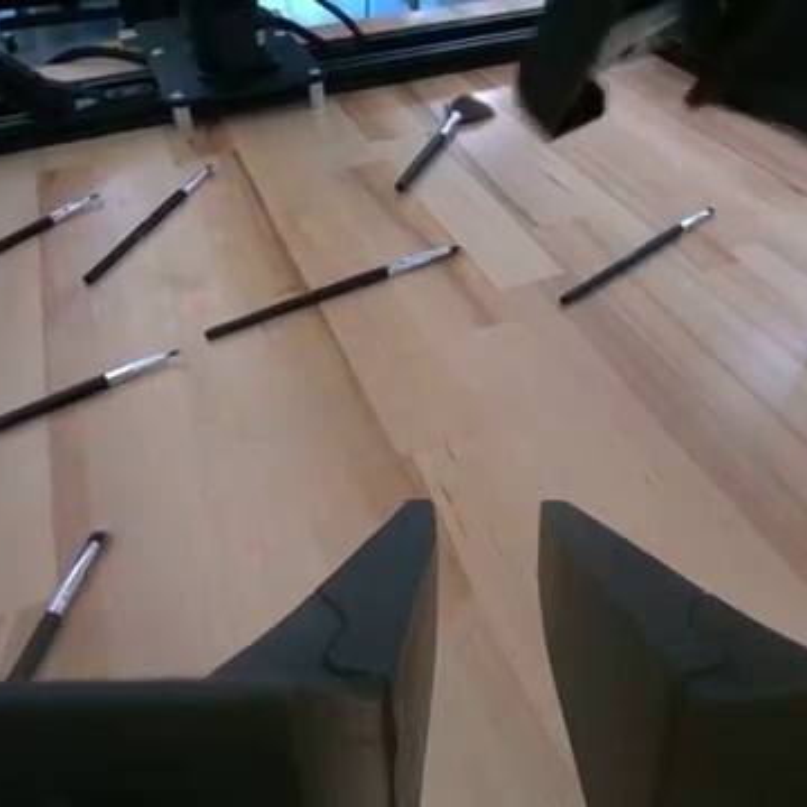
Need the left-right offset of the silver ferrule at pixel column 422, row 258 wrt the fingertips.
Left by 0.5 in
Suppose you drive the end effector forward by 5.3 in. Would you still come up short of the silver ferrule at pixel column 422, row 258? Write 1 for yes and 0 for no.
1
